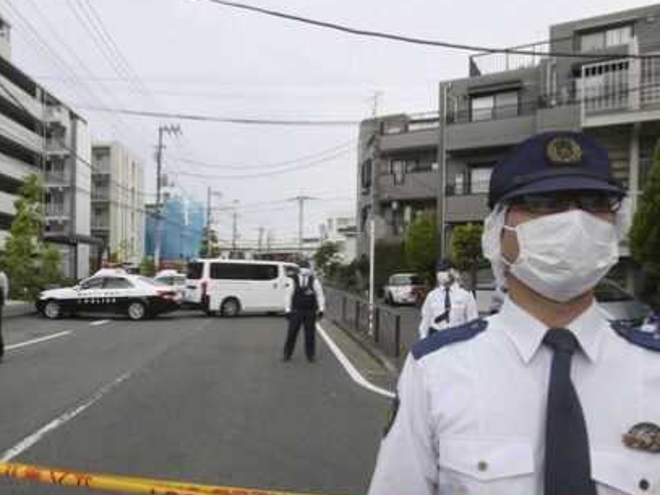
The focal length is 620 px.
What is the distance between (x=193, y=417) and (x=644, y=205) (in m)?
11.4

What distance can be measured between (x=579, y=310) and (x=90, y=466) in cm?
405

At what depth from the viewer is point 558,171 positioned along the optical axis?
1.55 m

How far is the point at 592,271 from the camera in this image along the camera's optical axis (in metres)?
1.52

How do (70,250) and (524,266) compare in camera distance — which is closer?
(524,266)

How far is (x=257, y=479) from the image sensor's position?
426 centimetres

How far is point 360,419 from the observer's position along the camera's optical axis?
628 cm

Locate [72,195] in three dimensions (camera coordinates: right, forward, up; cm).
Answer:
(-2284, 5302, 460)

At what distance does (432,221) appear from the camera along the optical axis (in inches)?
1179

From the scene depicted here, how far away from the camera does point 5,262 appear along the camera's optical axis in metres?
26.9

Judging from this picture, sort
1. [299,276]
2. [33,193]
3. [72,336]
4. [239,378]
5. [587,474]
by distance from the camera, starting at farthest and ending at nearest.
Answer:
[33,193] → [72,336] → [299,276] → [239,378] → [587,474]

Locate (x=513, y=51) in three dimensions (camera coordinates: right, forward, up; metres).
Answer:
(3.01, 10.83, 3.24)

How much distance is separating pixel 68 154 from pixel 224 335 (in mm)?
44234

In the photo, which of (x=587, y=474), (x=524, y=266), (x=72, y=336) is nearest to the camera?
(x=587, y=474)

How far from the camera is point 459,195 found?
2900 cm

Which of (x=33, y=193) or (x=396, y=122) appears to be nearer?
(x=33, y=193)

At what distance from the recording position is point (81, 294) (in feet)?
60.7

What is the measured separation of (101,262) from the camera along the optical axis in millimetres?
40637

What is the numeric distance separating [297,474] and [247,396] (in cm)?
294

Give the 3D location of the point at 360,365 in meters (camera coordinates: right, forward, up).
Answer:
(0.49, 10.18, -1.96)

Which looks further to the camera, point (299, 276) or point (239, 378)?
point (299, 276)

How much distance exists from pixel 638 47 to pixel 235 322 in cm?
1713

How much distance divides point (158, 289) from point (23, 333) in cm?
511
